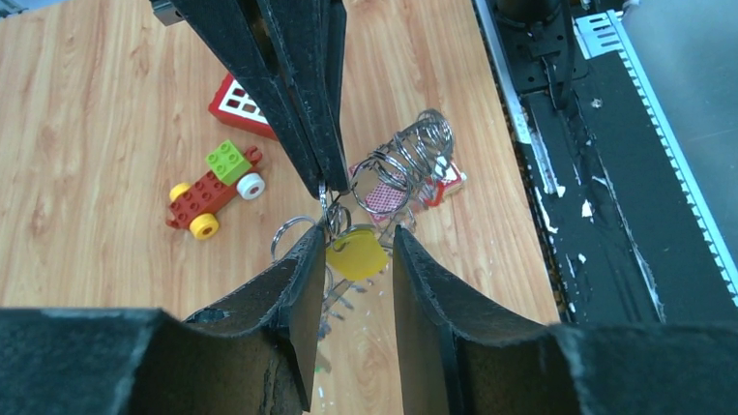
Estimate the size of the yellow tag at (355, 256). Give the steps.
Actual span ~ 1.9 cm
Edges: (334, 269), (379, 243)
Span in pixels = sqrt((379 - 334)**2 + (269 - 243)**2) = 52 px
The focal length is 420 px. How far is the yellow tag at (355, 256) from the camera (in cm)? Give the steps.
Depth = focal length * actual span / span in pixels = 420 * 1.9 / 52 = 15.3 cm
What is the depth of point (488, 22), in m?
0.456
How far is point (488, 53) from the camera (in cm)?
45.1
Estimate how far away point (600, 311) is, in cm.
34.0
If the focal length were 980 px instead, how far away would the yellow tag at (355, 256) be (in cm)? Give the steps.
Depth = focal length * actual span / span in pixels = 980 * 1.9 / 52 = 35.8 cm
